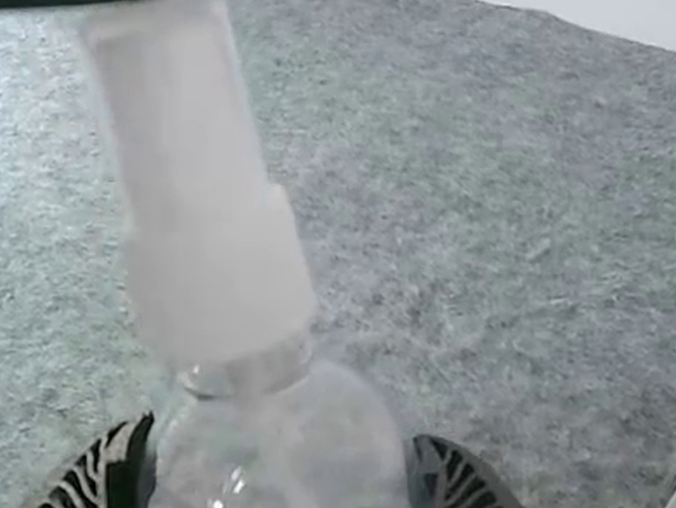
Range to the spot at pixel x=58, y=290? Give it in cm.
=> From where the picture was taken, the spot at pixel x=58, y=290 is about 33.4 cm away.
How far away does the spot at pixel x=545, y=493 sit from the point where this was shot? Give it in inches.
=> The spot at pixel x=545, y=493 has a depth from the camera of 10.3 in.
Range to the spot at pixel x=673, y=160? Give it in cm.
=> The spot at pixel x=673, y=160 is at a depth of 38.2 cm.
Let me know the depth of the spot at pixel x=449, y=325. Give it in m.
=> In camera coordinates, the spot at pixel x=449, y=325 has a depth of 0.321 m.
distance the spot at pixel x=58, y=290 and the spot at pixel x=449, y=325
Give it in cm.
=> The 3D distance between the spot at pixel x=58, y=290 and the spot at pixel x=449, y=325 comes to 16.8 cm.
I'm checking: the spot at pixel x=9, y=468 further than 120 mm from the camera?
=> Yes.
